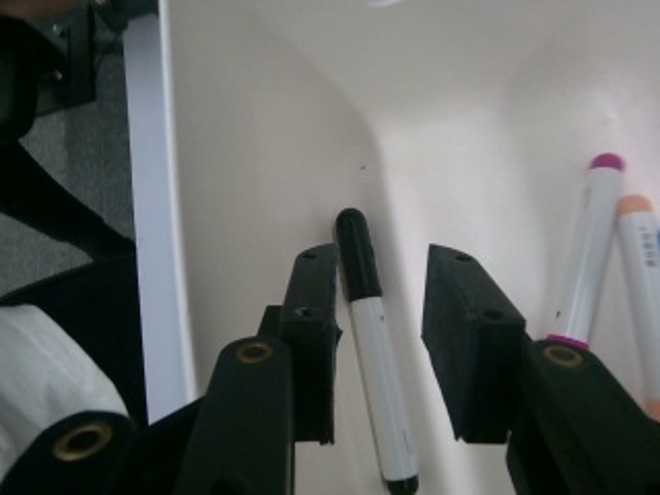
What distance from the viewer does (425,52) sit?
0.625 feet

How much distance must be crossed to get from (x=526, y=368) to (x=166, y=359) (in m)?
0.219

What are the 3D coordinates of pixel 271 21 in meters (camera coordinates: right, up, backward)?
(-0.020, 0.078, -0.154)

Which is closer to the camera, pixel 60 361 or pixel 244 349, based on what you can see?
pixel 244 349

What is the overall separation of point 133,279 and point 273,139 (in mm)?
314

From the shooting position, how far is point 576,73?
0.211 m

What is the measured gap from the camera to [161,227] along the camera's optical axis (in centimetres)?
26.4

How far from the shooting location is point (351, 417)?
0.636 feet

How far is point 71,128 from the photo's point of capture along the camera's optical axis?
115.5cm

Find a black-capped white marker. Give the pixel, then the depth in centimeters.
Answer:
(374, 341), 20.2 centimeters

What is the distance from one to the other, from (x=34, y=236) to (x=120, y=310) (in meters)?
0.904

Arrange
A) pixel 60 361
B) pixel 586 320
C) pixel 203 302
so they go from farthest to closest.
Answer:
pixel 60 361 → pixel 586 320 → pixel 203 302

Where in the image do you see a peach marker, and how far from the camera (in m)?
[652, 310], 0.182 m

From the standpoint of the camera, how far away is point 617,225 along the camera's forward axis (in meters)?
0.196

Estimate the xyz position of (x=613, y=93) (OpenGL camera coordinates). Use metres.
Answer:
(0.136, 0.074, -0.211)

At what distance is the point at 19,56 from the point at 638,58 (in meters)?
0.351

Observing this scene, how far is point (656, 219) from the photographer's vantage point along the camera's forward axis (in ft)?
0.650

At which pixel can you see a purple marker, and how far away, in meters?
(590, 242), 0.194 meters

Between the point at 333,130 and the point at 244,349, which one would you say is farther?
the point at 333,130

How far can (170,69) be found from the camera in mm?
104
